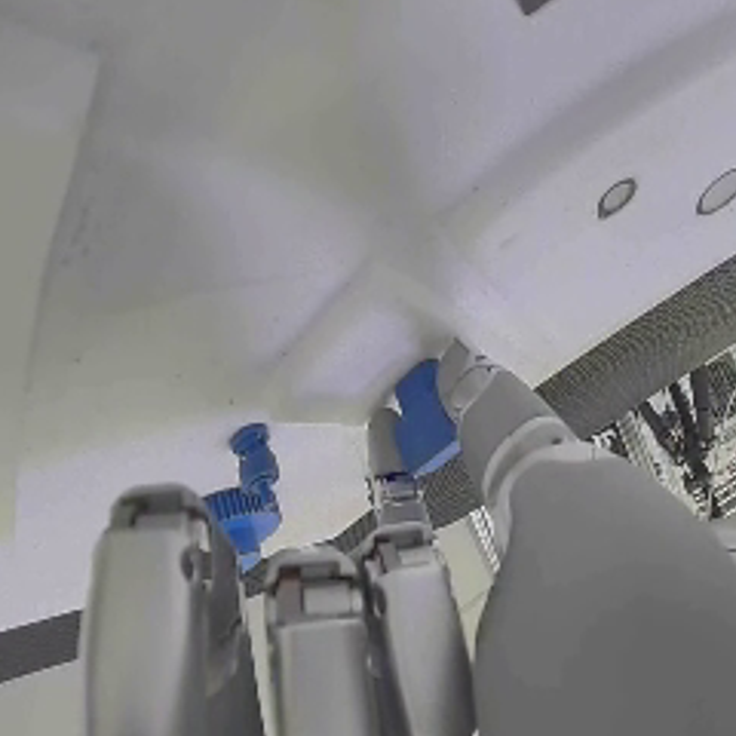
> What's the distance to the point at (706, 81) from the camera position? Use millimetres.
68 millimetres.
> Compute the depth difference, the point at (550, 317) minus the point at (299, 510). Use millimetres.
-85 millimetres.
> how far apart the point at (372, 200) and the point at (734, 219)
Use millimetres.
149 millimetres.
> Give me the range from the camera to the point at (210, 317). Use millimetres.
94 millimetres.
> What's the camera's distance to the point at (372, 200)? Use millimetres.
87 millimetres.
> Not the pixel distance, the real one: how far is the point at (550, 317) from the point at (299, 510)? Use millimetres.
164 millimetres.
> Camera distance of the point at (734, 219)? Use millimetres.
124 millimetres.
